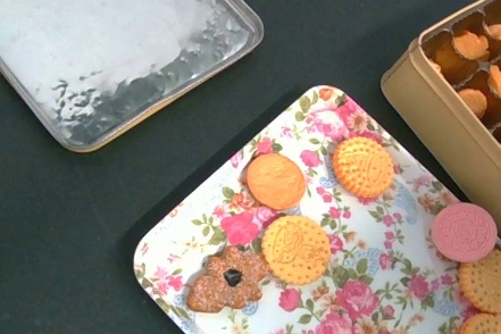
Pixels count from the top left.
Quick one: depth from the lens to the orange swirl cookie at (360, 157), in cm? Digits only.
36.7

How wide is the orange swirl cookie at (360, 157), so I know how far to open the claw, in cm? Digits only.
4.7

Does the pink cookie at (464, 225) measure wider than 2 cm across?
Yes.

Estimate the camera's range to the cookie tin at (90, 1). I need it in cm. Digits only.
37.1

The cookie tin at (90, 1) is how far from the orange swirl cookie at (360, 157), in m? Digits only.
0.234

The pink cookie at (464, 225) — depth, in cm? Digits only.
36.6

